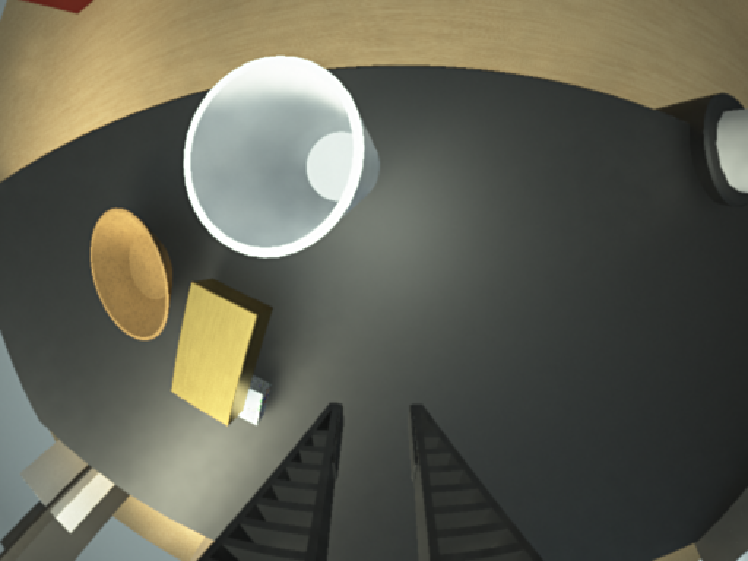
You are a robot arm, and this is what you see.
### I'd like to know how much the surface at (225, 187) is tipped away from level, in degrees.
84 deg

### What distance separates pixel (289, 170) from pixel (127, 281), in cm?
21.4 centimeters

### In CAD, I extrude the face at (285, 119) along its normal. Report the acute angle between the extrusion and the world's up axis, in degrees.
84 deg

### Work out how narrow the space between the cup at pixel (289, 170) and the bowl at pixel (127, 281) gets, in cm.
11.4 centimeters

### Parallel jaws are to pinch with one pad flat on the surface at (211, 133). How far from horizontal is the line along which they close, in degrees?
6 deg

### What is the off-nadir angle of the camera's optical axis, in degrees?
20 deg

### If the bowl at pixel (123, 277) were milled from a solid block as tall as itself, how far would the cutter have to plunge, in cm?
3.1 centimeters

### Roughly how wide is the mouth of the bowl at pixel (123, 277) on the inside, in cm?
11.1 centimeters

